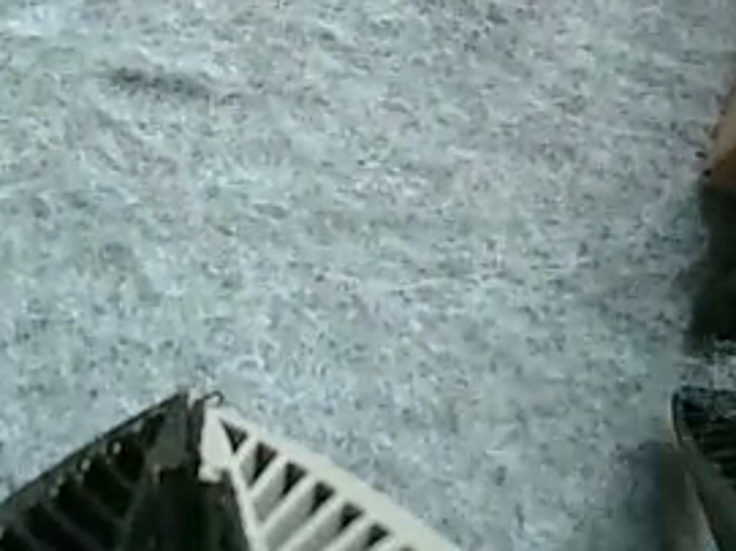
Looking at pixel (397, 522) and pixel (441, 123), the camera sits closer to pixel (397, 522).
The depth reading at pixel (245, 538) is 10.8 cm.
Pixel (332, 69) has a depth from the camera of 19.0 cm.
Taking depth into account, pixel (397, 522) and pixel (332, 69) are 9.9 cm apart.
